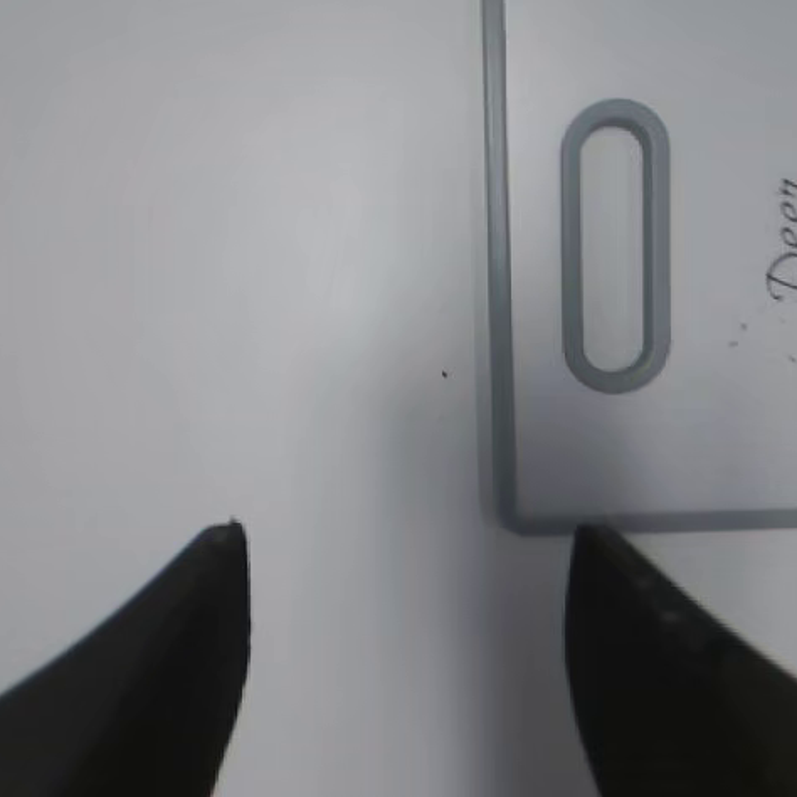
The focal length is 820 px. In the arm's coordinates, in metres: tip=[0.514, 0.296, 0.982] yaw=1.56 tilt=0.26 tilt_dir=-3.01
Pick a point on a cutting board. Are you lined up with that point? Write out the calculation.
Cutting board: at (775, 419)
Where the gripper would land: (419, 395)
Error right in the picture ≈ 0.136 m
Error up in the picture ≈ -0.006 m
Picture right, in the arm's axes = (cos(yaw), sin(yaw)) = (cos(1.56), sin(1.56)) = (0.011, 1.000)
Picture up, in the arm's axes = (-sin(yaw), cos(yaw)) = (-1.000, 0.011)
Move = error right · picture right + error up · picture up = 0.136 · (0.011, 1.000) + (-0.006) · (-1.000, 0.011) = (0.007, 0.136) m
Goal = tip + move = (0.514, 0.296) + (0.007, 0.136) = (0.521, 0.432) m
Distance to move = √(0.007² + 0.136²) = 0.136 m
Lined up (within 0.02 m)? 0.136 ≥ 0.02, so no
